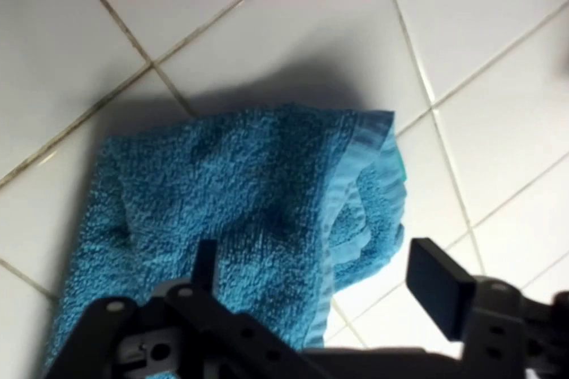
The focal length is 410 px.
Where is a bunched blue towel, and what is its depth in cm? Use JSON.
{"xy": [224, 186], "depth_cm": 18.5}
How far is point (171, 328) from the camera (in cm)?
11.3
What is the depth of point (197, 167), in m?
0.180
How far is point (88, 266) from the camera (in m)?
0.191
